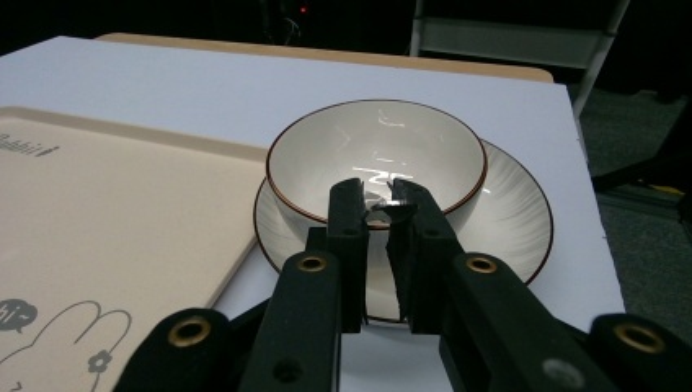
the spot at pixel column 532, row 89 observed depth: 42.6cm
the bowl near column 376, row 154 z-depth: 27.0cm
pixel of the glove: Can't see any glove
